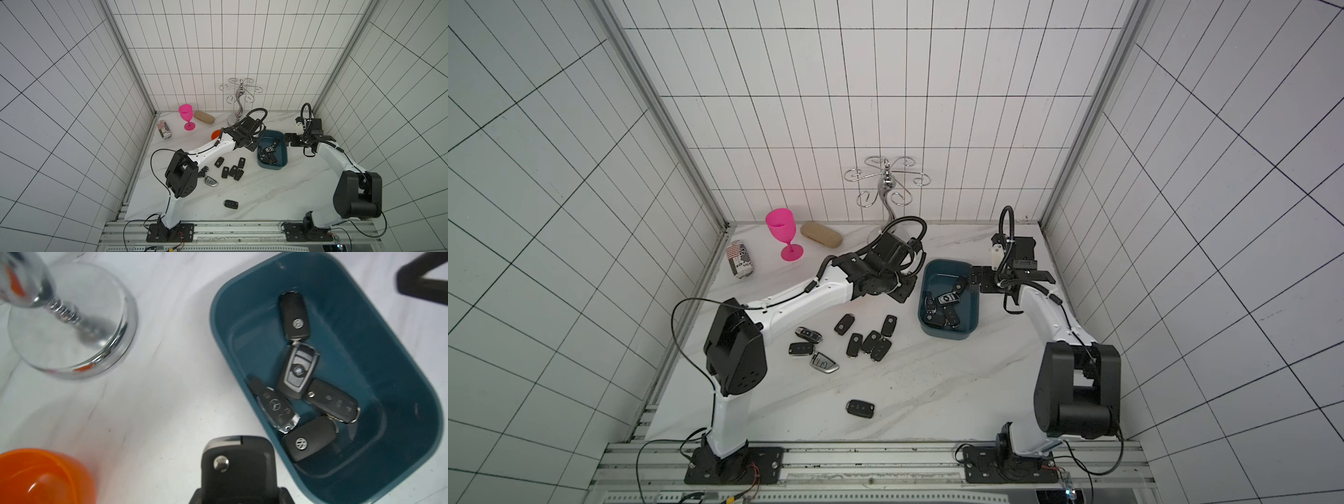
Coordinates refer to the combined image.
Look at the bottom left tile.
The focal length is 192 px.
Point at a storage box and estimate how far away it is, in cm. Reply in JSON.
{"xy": [387, 364], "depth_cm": 21.5}
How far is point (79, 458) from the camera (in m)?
0.22
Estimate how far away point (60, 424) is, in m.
0.23
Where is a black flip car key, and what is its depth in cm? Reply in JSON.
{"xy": [237, 474], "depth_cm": 7.6}
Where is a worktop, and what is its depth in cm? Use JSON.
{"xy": [165, 379], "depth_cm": 24.5}
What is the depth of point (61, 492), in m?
0.21
